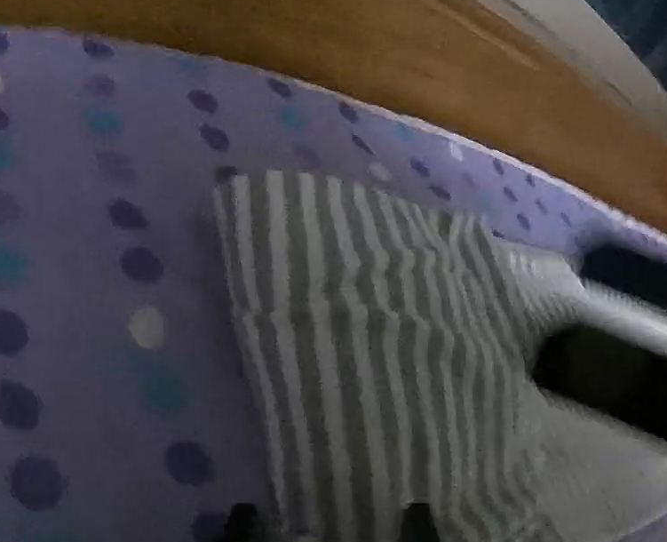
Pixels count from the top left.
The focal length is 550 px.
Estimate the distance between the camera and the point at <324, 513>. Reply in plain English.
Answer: I'd estimate 13.7 cm.
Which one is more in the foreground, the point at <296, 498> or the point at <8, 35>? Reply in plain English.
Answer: The point at <296, 498> is in front.
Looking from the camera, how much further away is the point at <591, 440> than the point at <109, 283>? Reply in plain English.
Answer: About 9.7 cm.
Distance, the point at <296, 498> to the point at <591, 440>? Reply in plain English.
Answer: About 17.5 cm.
